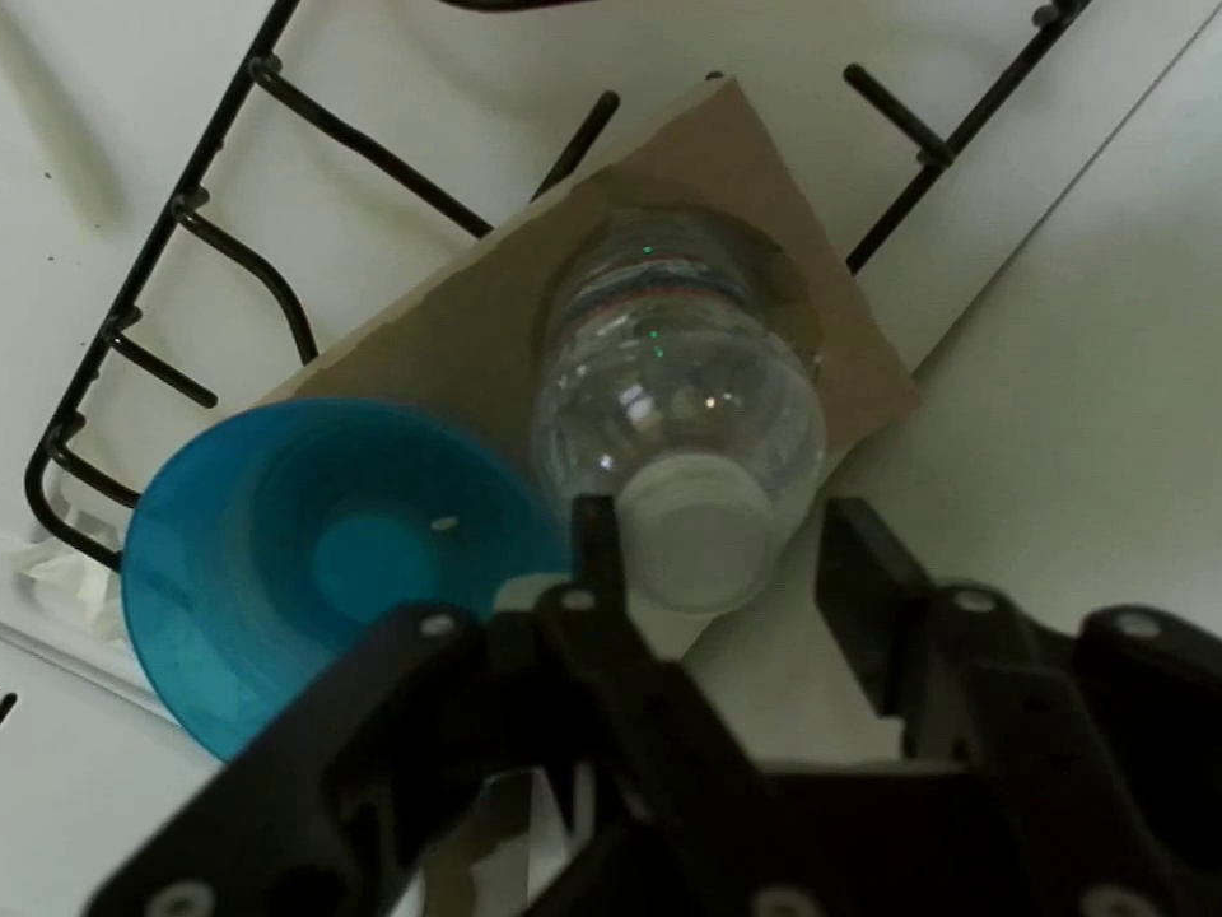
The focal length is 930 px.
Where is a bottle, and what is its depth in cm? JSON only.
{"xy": [679, 418], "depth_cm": 18.8}
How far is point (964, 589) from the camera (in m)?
0.13
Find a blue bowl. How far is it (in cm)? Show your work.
Pixel: (334, 511)
Edge pixels: (133, 642), (483, 446)
Size in pixels = sqrt((483 - 133)**2 + (642 - 446)**2) = 401 px
True size ~ 11.2 cm
Depth = focal length * true size / size in pixels = 930 * 11.2 / 401 = 26.0 cm
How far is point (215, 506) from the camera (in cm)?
25.7
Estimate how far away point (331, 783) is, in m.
0.09
